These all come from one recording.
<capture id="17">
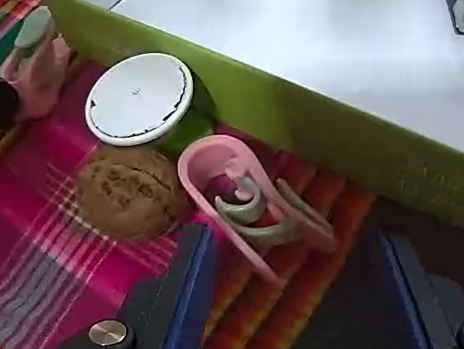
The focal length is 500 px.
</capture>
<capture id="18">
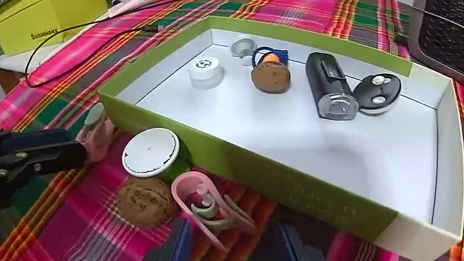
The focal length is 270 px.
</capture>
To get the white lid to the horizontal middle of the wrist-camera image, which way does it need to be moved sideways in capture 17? right
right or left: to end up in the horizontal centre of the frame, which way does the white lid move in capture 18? right
